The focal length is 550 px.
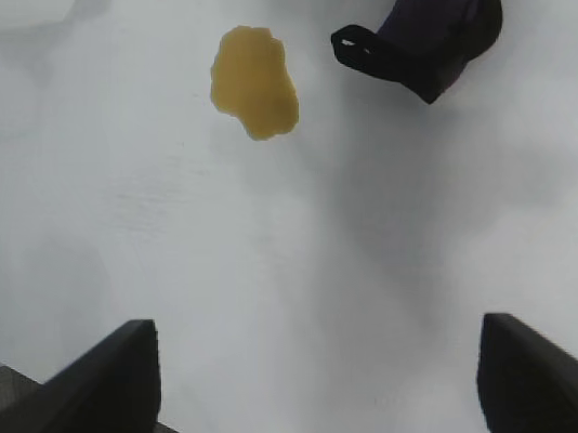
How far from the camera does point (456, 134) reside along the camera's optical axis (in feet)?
0.923

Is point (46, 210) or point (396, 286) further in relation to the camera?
point (46, 210)

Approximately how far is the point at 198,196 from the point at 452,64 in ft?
0.659

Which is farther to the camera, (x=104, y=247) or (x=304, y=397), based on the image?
(x=104, y=247)

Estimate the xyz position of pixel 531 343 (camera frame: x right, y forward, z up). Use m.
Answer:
(0.044, 0.101, -0.023)

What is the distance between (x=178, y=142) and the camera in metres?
0.388

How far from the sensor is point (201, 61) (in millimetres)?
366

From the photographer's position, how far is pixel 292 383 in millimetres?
355

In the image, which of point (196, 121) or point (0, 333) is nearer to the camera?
point (196, 121)

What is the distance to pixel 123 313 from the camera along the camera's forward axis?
1.454ft

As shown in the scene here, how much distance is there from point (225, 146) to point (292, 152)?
0.171 ft

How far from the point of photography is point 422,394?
30.7 centimetres

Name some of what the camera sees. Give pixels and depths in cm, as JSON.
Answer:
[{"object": "stain", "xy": [253, 81], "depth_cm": 33.9}]

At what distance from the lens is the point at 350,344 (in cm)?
32.9

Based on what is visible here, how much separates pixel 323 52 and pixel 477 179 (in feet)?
0.369

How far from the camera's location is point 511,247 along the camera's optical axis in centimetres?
27.2

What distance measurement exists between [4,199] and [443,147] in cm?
40.3

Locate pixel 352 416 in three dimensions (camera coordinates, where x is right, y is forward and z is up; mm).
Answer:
(38, 333, -120)
